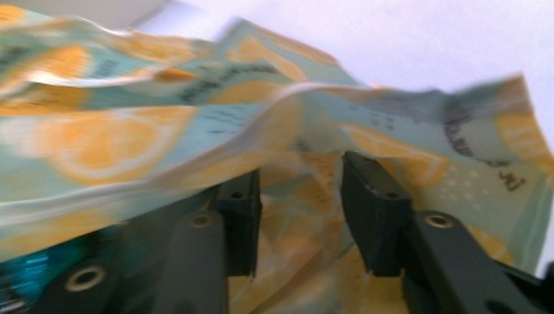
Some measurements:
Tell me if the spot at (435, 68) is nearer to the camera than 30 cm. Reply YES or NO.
YES
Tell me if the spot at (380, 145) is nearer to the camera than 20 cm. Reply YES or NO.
YES
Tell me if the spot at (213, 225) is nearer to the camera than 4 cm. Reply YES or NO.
NO
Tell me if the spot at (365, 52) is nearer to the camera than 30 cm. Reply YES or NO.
YES
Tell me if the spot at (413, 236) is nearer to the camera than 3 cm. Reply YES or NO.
NO
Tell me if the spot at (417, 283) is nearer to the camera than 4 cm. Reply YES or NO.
NO
